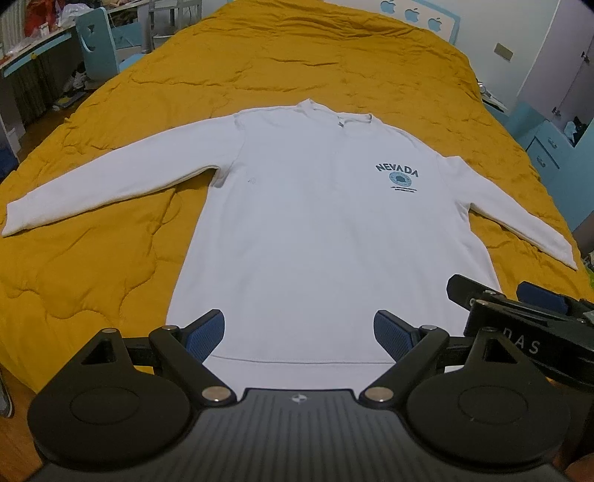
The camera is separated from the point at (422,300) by 38 centimetres.
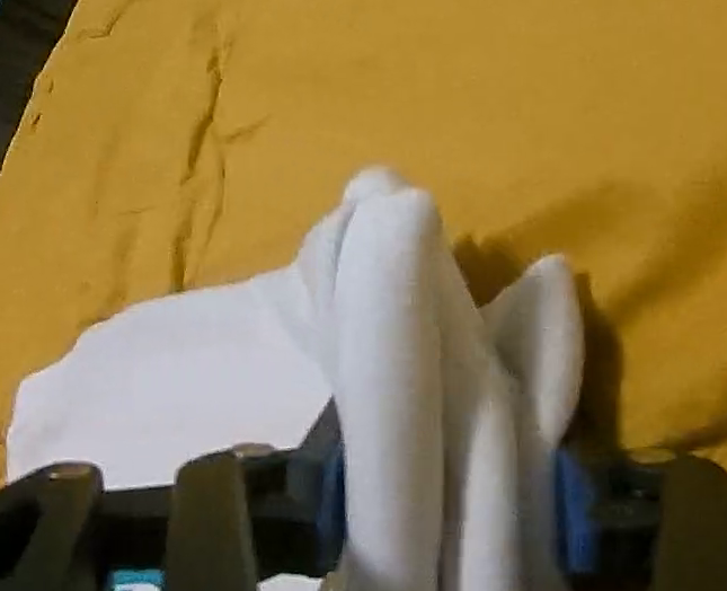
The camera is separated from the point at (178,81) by 40 centimetres.
